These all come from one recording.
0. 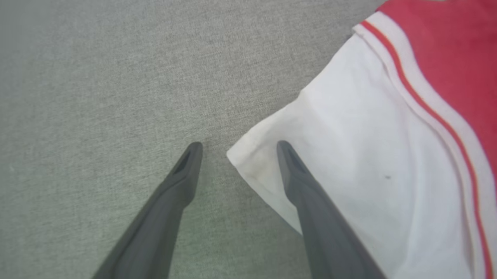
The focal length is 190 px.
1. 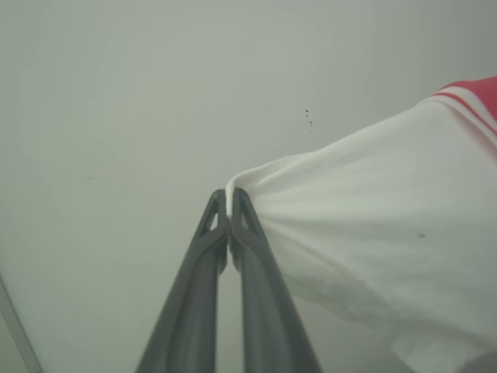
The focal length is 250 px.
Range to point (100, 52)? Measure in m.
0.466 metres

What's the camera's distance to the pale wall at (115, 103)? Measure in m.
0.488 metres

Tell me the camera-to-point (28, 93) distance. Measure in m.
0.459 metres

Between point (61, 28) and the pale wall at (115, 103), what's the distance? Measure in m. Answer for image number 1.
0.169 metres

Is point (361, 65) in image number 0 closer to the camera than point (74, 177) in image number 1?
yes

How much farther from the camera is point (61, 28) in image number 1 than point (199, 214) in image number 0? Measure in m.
0.337 metres

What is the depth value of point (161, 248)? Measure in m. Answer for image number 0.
0.061 metres

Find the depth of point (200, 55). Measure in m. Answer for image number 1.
0.498 metres

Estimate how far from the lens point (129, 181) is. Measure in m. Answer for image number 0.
0.119 metres

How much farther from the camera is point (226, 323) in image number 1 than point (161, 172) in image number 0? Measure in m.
0.445 metres

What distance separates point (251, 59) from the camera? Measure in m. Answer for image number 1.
0.530 metres

